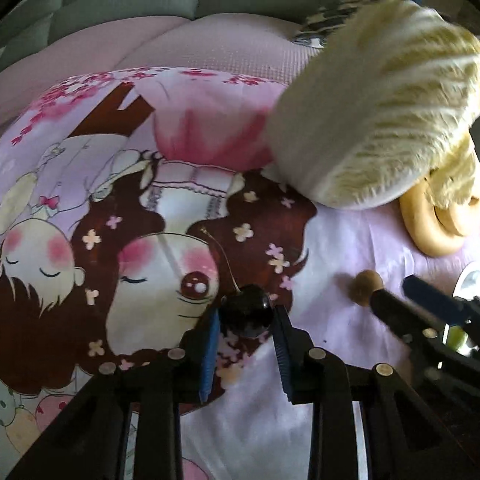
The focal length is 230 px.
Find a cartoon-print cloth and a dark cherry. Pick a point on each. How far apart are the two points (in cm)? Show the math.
Cartoon-print cloth: pixel (93, 220), depth ≈ 13.9 cm
Dark cherry: pixel (245, 310), depth ≈ 11.7 cm
Difference in the image plane ≈ 12.4 cm
Depth difference = 13.9 - 11.7 = 2.2 cm
Distance = sqrt(difference in the image plane^2 + depth difference^2) = sqrt(12.4^2 + 2.2^2) = 12.6 cm
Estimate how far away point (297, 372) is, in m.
0.074
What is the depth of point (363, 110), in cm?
8.3
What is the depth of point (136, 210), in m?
0.149
